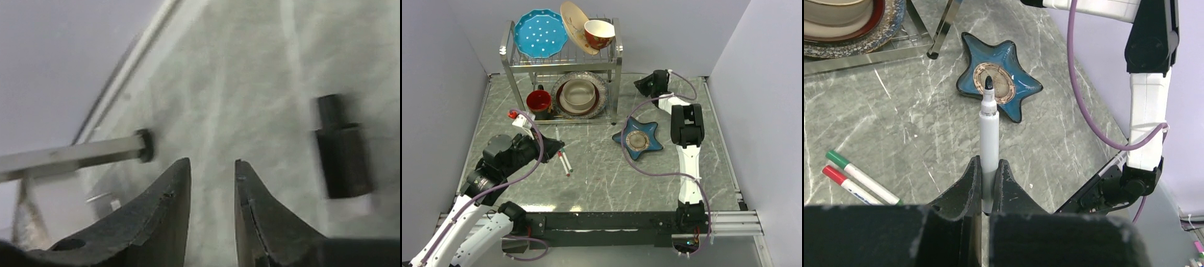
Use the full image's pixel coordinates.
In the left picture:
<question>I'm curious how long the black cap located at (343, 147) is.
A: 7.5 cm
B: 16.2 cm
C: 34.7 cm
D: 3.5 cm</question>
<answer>D</answer>
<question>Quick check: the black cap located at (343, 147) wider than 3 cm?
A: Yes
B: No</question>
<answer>B</answer>
